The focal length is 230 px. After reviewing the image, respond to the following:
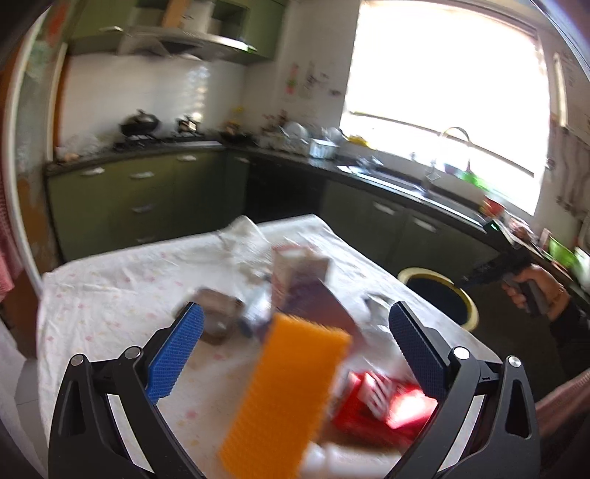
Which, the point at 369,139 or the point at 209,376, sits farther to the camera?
the point at 369,139

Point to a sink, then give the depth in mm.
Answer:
(412, 184), 1163 mm

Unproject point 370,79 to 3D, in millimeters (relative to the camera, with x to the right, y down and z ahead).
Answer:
(555, -1165, 1240)

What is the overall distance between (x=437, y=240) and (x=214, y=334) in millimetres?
845

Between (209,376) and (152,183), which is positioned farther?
(152,183)

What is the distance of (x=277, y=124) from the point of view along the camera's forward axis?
1710 mm

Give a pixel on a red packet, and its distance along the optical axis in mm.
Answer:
[383, 402], 138 mm

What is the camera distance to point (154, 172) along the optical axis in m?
1.170

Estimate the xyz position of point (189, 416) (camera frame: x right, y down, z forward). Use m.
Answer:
(-0.095, 0.160, 0.147)

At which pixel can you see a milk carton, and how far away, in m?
(298, 269), 0.210 m

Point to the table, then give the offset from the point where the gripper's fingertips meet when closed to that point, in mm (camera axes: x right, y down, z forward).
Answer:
(110, 295), offset (-260, 40, 111)

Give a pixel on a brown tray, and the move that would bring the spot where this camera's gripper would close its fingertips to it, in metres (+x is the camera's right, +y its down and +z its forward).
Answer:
(217,317), offset (-0.085, 0.050, 0.108)

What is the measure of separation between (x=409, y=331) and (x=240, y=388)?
0.594 feet

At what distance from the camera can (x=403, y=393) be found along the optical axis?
5.74 inches

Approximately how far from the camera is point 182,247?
1.163ft

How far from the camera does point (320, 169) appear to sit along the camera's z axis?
103.4cm

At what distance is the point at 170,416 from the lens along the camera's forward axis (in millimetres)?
141

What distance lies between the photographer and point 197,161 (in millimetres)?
1365

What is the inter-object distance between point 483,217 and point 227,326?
1.305m

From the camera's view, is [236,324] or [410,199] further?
[410,199]

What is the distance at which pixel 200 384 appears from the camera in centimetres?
18.1

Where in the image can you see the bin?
(438, 291)

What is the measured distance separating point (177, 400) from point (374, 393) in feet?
0.591
